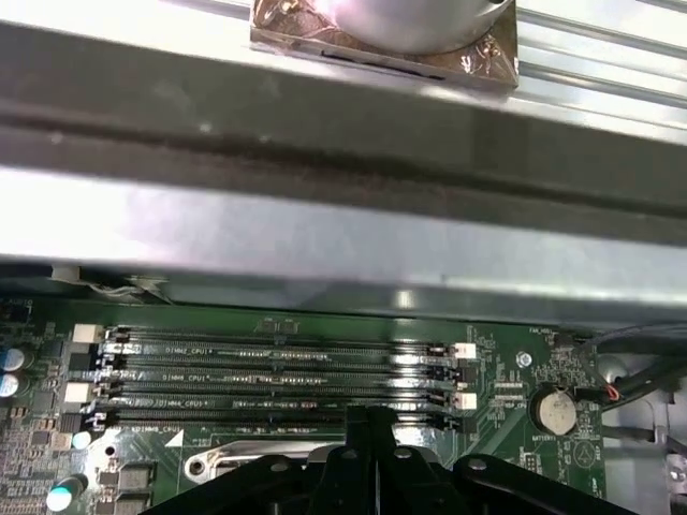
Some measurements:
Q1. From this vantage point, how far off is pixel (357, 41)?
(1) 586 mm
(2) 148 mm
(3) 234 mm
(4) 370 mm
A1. (3)

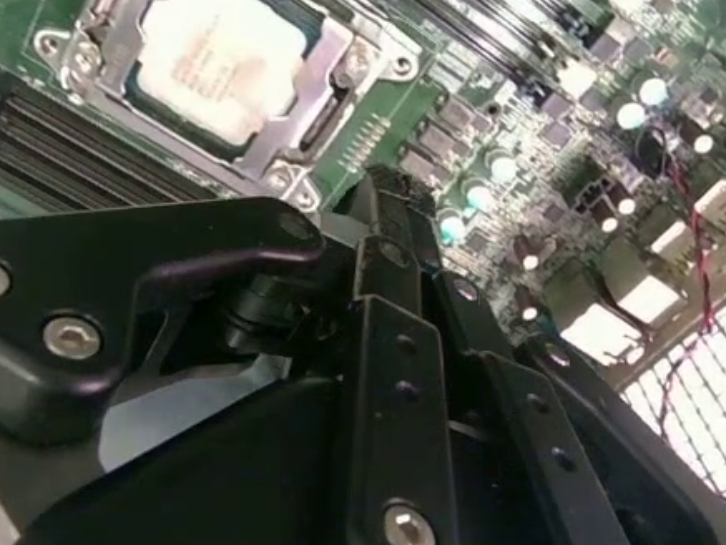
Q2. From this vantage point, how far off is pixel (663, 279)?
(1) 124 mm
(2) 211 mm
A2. (2)

